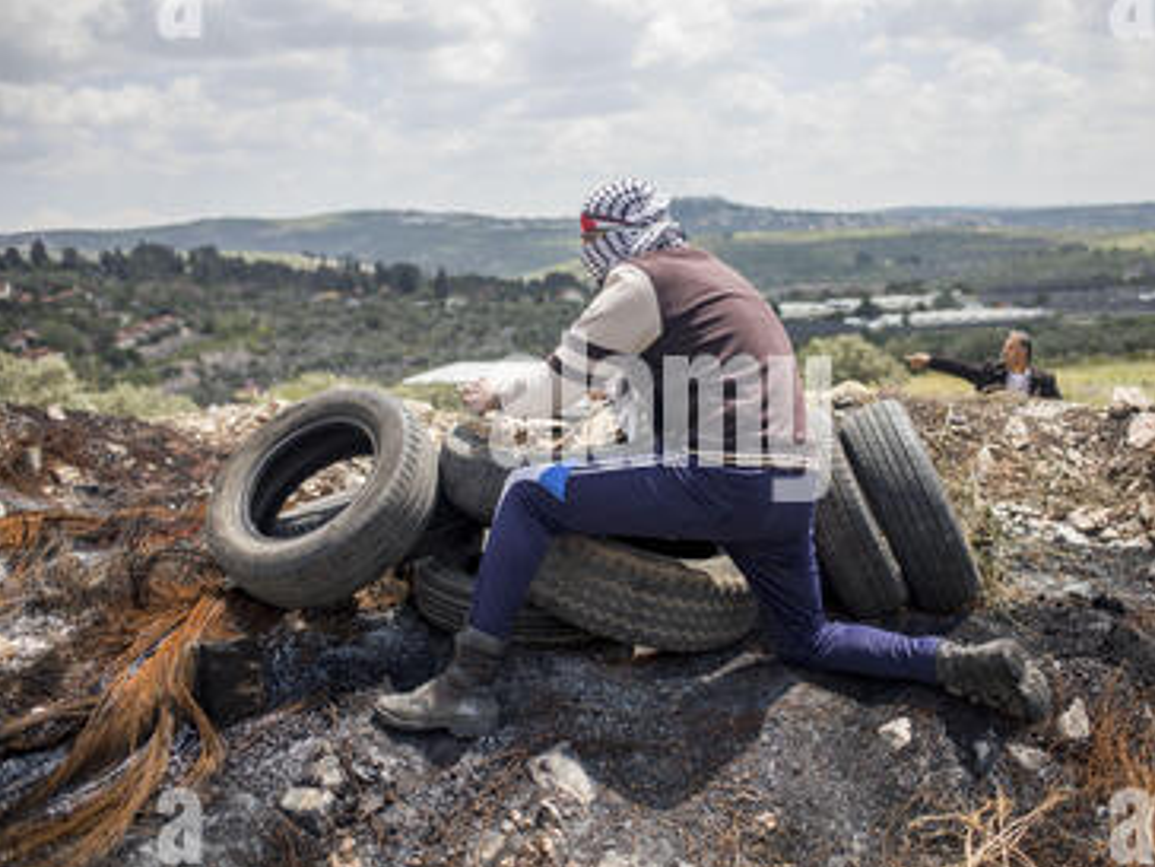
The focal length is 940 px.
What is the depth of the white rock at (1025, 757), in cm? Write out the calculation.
Edges: (1006, 751), (1050, 761)
True size: about 16.7 cm
Apparent size = sqrt((1050 - 1006)^2 + (761 - 751)^2) = 45 px
Depth = focal length * true size / apparent size = 940 * 16.7 / 45 = 348.8 cm
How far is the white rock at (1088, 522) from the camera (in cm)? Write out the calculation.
Edges: (1066, 518), (1108, 523)
True size: about 28.1 cm
Apparent size = sqrt((1108 - 1066)^2 + (523 - 518)^2) = 42 px
Depth = focal length * true size / apparent size = 940 * 28.1 / 42 = 628.9 cm
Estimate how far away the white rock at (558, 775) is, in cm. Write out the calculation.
Edges: (538, 754), (591, 803)
True size: about 25.8 cm
Apparent size = sqrt((591 - 538)^2 + (803 - 754)^2) = 72 px
Depth = focal length * true size / apparent size = 940 * 25.8 / 72 = 336.8 cm
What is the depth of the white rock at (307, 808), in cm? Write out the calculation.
Edges: (279, 801), (336, 801)
True size: about 19.4 cm
Apparent size = 336 - 279 = 57 px
Depth = focal length * true size / apparent size = 940 * 19.4 / 57 = 319.9 cm
